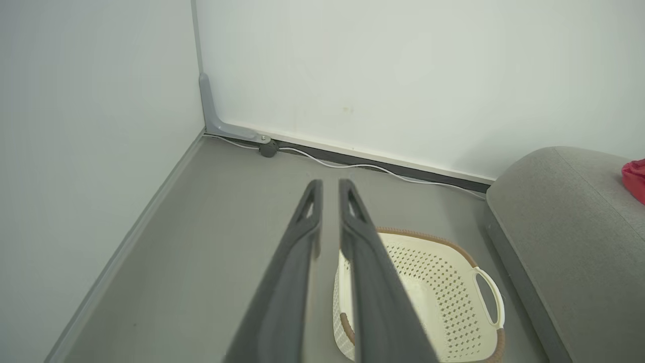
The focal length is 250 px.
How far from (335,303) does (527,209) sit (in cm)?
45.7

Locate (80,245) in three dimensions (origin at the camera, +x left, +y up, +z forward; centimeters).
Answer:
(32.8, -9.8, 32.4)

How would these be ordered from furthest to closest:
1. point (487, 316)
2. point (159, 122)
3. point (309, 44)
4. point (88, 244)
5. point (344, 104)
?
point (344, 104) → point (309, 44) → point (159, 122) → point (487, 316) → point (88, 244)

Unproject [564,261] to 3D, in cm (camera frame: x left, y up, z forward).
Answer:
(-44.5, -16.0, 42.9)

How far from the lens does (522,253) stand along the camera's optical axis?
51.2 cm

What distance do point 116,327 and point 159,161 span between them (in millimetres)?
290

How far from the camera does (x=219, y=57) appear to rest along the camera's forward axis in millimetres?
574

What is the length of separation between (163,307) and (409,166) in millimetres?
693

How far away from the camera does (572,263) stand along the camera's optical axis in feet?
1.36

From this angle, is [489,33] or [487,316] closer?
[487,316]

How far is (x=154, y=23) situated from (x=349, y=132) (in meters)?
0.49

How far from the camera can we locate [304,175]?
2.287 feet

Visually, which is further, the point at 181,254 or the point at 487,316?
the point at 181,254

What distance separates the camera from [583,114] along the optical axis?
0.62 metres

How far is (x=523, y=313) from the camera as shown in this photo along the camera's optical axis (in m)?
0.53

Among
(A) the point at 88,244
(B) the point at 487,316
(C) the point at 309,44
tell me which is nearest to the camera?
(A) the point at 88,244

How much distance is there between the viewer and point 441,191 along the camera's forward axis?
775 mm

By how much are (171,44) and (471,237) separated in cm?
82.7

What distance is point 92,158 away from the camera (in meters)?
0.32

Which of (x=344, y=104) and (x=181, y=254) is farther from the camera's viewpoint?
(x=344, y=104)

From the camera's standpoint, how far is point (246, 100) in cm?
64.8

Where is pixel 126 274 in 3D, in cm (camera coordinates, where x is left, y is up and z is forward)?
(35.3, -18.2, 43.6)

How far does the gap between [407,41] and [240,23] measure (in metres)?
0.36
